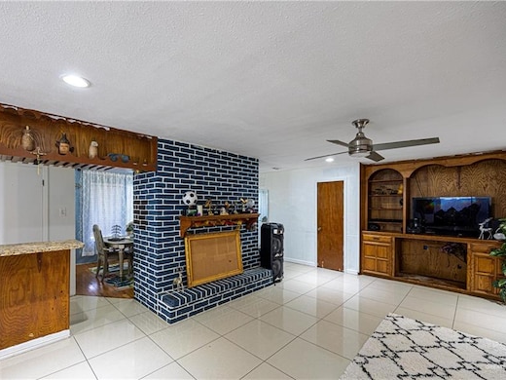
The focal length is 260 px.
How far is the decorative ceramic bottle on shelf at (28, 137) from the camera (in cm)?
250.0
